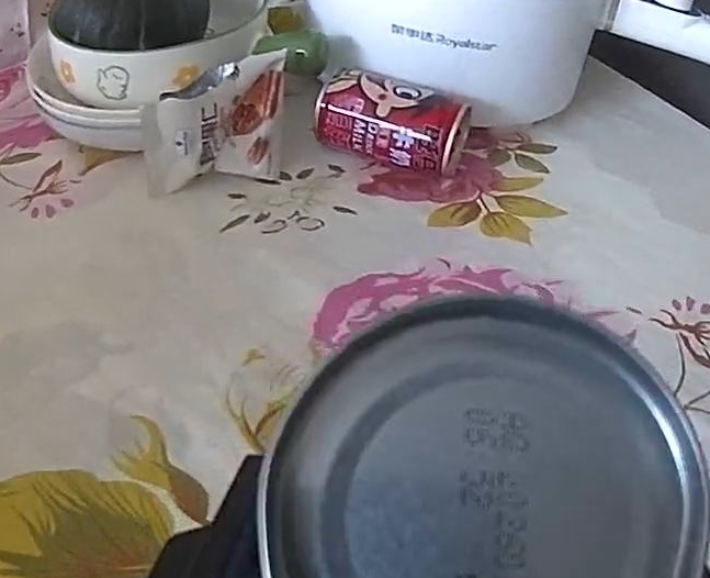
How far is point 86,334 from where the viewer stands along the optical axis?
31.0cm

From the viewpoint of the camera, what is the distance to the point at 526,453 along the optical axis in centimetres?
8.1

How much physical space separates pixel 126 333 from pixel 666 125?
0.436 metres

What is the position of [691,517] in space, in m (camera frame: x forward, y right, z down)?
(0.075, 0.043, 0.029)

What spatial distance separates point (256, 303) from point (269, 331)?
1.9cm

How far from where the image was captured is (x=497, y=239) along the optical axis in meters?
0.377

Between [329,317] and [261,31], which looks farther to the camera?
[261,31]

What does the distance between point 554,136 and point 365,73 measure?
154mm

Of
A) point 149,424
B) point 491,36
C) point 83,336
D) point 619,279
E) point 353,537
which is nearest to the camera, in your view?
point 353,537

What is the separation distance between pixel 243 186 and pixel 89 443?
0.607ft

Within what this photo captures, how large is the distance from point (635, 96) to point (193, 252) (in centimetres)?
39.9

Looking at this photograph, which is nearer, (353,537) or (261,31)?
(353,537)

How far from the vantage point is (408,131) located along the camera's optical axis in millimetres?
385

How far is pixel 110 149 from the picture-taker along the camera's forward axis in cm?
40.1

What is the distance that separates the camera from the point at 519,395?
0.272 ft

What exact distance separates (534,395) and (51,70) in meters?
0.421

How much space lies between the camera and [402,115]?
1.267ft

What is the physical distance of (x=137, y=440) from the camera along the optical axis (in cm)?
27.2

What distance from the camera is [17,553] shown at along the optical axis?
0.747ft

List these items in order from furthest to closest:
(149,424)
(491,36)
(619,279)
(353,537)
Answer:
(491,36) → (619,279) → (149,424) → (353,537)

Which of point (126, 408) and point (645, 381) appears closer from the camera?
point (645, 381)

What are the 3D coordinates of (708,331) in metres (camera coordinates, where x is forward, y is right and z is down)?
(0.334, 0.193, 0.023)

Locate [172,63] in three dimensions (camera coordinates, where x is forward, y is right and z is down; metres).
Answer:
(0.370, -0.108, -0.131)
